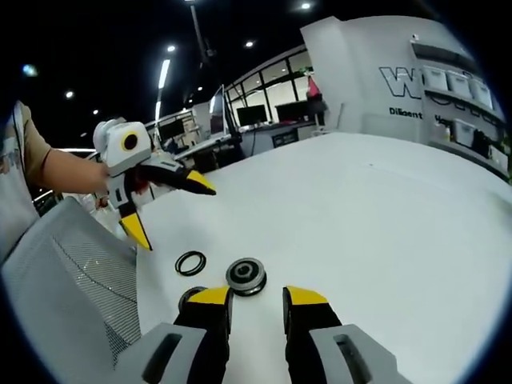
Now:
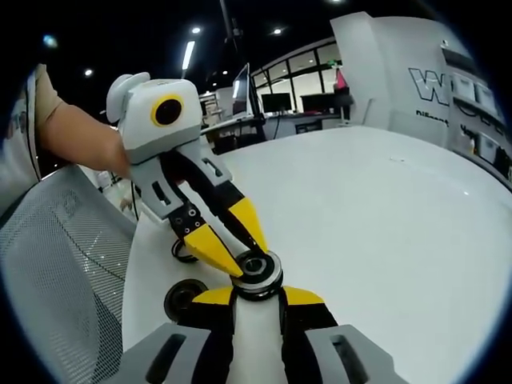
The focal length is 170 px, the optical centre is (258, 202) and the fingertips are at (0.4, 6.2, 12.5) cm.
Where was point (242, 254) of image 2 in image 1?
[234, 262]
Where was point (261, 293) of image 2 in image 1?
[251, 291]
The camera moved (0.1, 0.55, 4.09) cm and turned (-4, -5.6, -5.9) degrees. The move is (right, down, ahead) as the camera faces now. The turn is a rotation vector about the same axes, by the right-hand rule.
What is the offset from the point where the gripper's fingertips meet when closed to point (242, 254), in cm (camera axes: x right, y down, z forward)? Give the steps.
Match in image 1: (234, 262)
Lens distortion: small
Corrected for the turn = (234, 262) rotated by (4, 5.6, 5.9) degrees = (246, 247)
Parallax in y = 247 - 254 = -7 px, too small to triangulate
Depth by eye ~ 13.7 cm
Right of the camera = (x - centre x) * depth / focal length = (242 - 258) * 13.7 / 170 = -1.3 cm
Down from the camera = (y - centre y) * depth / focal length = (254 - 202) * 13.7 / 170 = 4.2 cm
From the fingertips = (right, down, depth) - fingertips = (-1.3, 4.2, 13.7) - (0.4, 6.2, 12.5) = (-1.7, -2.0, 1.2) cm
Would closing now pinch that exact spot? no
